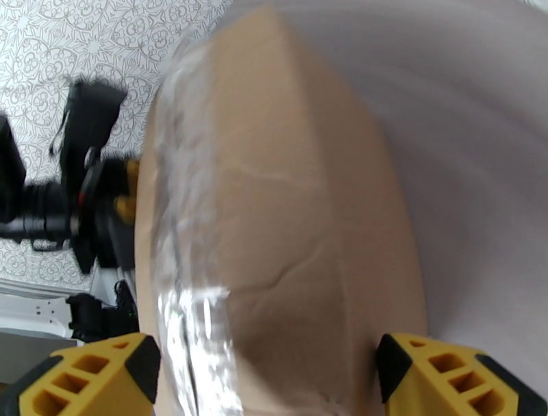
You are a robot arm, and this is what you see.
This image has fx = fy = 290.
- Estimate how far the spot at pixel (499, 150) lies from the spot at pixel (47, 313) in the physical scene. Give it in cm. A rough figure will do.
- 63 cm.
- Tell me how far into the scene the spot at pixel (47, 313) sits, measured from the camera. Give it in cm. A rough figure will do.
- 34 cm.
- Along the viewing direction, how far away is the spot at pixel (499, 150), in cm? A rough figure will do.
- 17 cm.
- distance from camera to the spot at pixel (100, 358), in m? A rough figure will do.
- 0.07 m.
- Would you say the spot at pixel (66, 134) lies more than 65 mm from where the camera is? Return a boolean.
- True
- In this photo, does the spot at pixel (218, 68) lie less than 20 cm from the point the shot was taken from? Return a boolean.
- True
